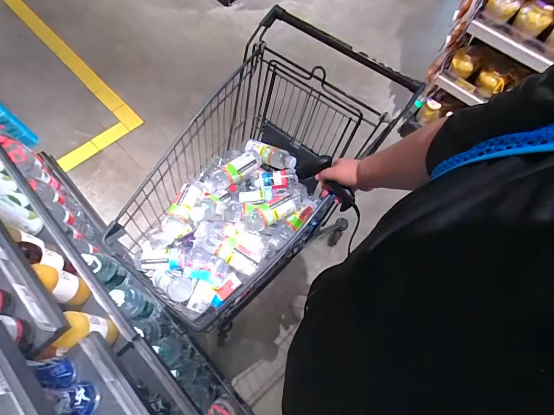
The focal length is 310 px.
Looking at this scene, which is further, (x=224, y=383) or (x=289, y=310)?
(x=289, y=310)

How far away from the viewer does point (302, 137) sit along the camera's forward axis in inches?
39.96

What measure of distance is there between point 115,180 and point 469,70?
6.134 ft

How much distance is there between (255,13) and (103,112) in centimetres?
128.8

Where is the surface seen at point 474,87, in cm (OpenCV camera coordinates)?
(90.4, -54.9, 142.1)

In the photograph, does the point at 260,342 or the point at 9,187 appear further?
the point at 260,342

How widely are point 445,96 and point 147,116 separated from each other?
5.652ft

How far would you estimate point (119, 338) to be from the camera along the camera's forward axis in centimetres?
85.0

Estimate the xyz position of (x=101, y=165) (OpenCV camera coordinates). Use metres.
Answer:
(-1.003, -0.240, 1.776)

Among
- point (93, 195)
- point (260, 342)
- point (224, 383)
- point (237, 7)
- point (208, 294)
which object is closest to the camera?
point (208, 294)

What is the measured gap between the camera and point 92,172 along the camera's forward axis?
5.756ft

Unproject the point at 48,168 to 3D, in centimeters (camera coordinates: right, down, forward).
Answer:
(-110.8, -19.0, 150.2)

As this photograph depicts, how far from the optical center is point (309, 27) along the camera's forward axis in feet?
2.946

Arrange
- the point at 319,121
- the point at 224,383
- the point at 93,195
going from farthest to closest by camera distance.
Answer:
1. the point at 93,195
2. the point at 224,383
3. the point at 319,121

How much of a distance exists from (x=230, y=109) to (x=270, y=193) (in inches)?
11.83

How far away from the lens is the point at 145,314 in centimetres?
119.3

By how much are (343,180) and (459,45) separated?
1140 mm

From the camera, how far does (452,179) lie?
28.6 cm

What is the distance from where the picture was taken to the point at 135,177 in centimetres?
180.1

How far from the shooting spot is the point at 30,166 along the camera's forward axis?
129.8cm

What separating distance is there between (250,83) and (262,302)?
97.2cm

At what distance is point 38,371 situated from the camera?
0.537m
